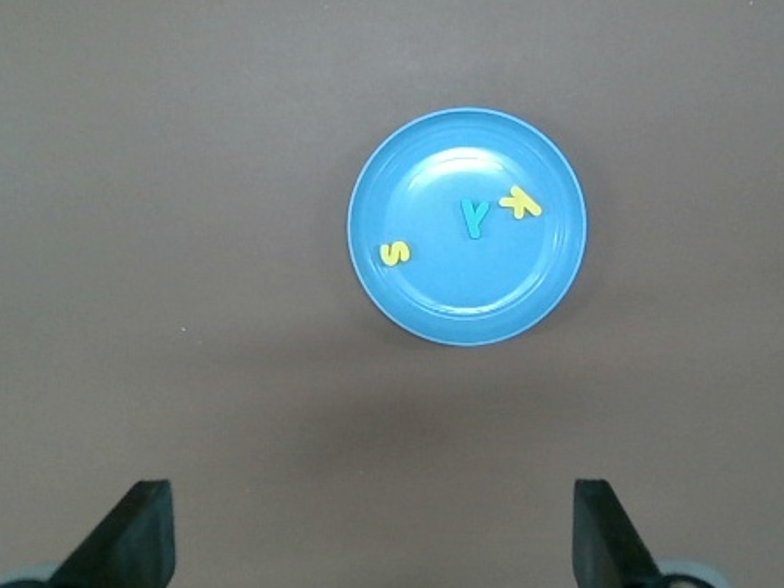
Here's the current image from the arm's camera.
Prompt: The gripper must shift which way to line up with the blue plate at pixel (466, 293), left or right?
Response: Right.

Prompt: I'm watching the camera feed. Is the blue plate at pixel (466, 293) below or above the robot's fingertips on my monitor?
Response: Above.

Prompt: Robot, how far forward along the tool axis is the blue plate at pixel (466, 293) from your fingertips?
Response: 41.8 cm.

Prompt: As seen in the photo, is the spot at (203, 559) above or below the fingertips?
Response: Below.

